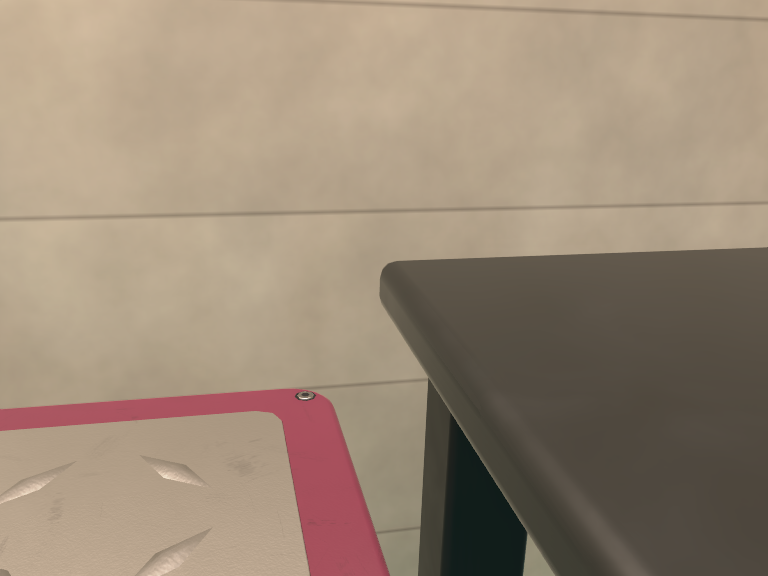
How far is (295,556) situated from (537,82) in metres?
0.697

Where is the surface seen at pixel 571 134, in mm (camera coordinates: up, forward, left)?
(164, 777, -201)

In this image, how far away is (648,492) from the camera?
19.8cm

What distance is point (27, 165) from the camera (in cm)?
67.0

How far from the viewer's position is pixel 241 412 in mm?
176

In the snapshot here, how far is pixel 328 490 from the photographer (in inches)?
5.83

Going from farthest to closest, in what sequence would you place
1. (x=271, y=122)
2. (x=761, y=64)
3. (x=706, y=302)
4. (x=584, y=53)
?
(x=761, y=64) > (x=584, y=53) > (x=271, y=122) > (x=706, y=302)

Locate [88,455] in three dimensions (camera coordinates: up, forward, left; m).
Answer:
(-0.036, 0.156, 0.064)

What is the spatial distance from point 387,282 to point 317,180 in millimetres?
366

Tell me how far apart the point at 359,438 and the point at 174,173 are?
0.361 m

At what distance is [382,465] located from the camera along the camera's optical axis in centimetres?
85.7

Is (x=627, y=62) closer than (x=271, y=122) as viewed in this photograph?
No

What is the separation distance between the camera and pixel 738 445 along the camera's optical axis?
8.80 inches

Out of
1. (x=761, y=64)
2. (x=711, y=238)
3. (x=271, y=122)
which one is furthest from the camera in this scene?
(x=711, y=238)

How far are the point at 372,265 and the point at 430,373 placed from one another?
468 mm

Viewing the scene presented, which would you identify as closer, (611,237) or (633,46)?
(633,46)

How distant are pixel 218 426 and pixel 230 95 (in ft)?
1.877

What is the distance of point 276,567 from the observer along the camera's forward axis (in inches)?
4.92

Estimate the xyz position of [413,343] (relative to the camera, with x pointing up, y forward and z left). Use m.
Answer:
(-0.026, 0.338, -0.014)

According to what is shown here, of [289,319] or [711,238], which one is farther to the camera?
[711,238]

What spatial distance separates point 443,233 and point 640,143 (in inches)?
9.47

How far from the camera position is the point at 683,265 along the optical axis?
1.349ft

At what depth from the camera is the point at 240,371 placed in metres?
0.780
